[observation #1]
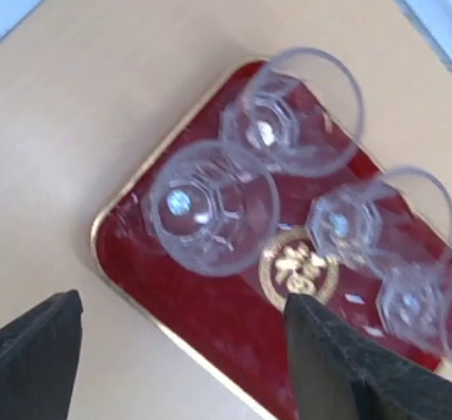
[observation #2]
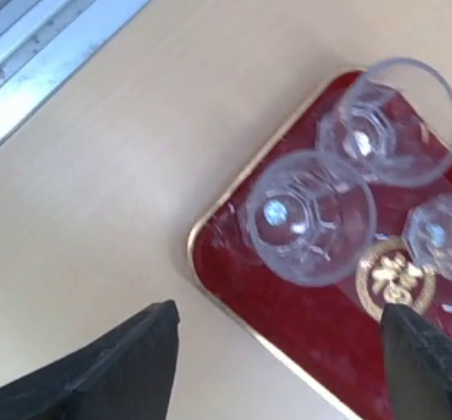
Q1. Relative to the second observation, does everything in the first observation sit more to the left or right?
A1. left

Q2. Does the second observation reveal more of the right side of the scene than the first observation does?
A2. no

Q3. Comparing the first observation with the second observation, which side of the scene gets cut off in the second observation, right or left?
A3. right

